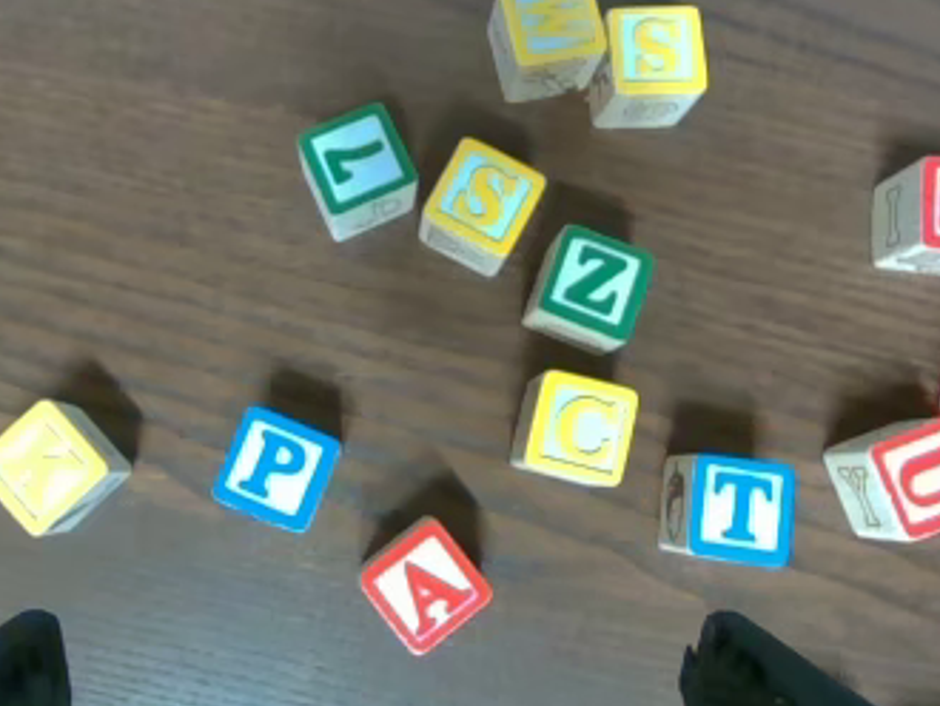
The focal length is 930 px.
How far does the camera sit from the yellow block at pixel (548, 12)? 29.9cm
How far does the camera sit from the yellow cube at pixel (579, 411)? 28.0cm
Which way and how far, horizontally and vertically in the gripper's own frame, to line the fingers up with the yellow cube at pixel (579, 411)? Right: 6.4cm / down: 7.0cm
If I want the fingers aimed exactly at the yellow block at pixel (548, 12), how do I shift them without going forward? Right: 5.8cm / up: 3.6cm
